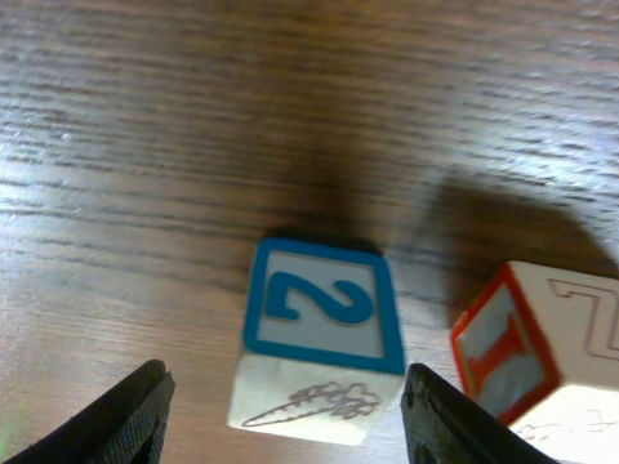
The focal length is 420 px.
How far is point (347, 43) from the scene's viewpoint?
65 mm

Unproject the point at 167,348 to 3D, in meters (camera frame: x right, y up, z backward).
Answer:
(-0.043, -0.035, -0.124)

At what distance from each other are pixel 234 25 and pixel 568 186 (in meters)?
0.068

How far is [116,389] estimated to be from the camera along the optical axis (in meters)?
0.074

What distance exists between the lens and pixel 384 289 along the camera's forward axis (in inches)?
3.38

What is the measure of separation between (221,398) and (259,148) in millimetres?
100

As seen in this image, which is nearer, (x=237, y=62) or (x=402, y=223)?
(x=237, y=62)

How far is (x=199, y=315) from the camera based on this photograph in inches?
4.41

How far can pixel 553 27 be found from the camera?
0.064 metres

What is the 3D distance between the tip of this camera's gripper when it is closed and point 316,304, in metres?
0.027

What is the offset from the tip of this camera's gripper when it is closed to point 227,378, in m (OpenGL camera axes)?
(-0.020, -0.013, -0.039)

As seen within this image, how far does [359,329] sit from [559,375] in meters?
0.034

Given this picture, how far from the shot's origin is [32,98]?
0.072 meters

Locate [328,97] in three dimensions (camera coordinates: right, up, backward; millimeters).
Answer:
(3, 23, -71)

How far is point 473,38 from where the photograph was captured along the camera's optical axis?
0.065 meters

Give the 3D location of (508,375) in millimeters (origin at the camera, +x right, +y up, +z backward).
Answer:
(40, -29, -86)

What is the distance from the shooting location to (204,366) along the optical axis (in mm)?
130

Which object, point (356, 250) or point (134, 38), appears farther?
point (356, 250)

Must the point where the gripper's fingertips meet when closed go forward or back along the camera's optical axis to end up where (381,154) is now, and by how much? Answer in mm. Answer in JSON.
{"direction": "back", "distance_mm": 17}

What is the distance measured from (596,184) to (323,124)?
0.053 meters

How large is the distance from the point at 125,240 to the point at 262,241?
0.106 feet

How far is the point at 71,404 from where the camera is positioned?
15.1 centimetres

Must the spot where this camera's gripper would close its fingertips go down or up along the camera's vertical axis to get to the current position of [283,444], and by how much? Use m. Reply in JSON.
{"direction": "down", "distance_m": 0.051}
